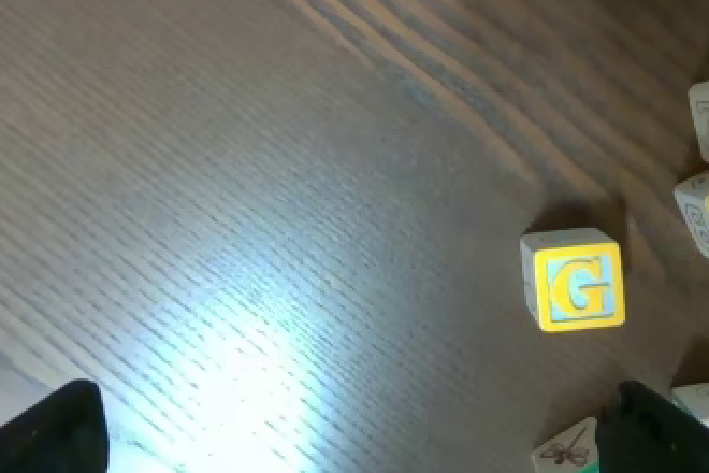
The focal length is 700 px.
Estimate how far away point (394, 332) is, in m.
0.284
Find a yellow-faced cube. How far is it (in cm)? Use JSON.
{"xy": [572, 263], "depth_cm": 24.5}
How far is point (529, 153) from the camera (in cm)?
27.2
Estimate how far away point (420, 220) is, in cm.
27.8
